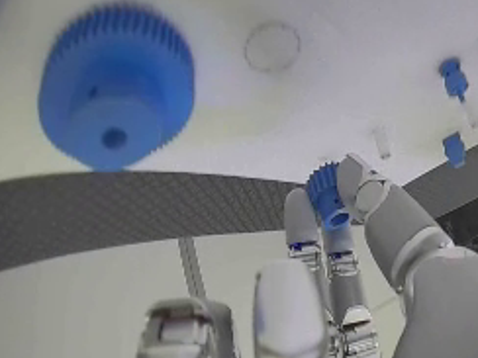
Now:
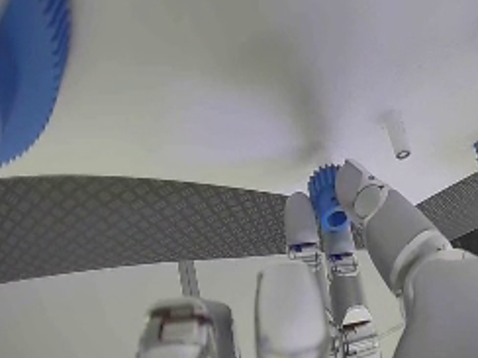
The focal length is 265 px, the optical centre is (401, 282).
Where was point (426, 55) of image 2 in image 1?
[397, 95]
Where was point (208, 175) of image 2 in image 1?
[252, 170]
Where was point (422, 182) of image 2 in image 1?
[404, 171]
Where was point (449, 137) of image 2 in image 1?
[420, 138]
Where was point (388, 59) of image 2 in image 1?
[374, 100]
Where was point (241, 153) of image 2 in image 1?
[277, 157]
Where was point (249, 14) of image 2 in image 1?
[296, 85]
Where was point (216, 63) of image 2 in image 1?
[273, 109]
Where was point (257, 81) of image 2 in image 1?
[295, 117]
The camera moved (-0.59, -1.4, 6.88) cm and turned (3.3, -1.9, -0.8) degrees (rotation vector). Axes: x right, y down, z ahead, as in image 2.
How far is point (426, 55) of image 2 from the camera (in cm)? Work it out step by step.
In image 1: (397, 95)
Lens distortion: too large to triangulate
Depth ≈ 9.5 cm
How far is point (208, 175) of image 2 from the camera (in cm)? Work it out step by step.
In image 1: (252, 170)
Lens distortion: too large to triangulate
Depth ≈ 10.7 cm
